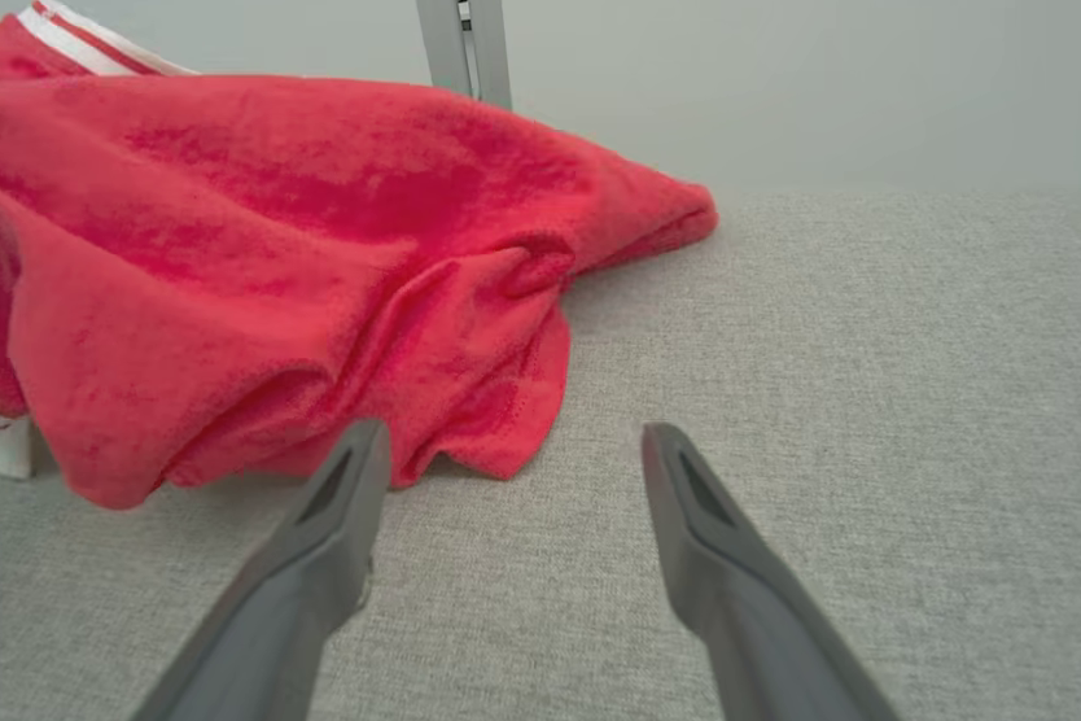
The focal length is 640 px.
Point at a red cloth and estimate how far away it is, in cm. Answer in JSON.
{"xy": [213, 263], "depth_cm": 17.8}
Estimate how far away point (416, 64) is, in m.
0.62
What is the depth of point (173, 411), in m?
0.16
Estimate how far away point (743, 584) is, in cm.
7.4
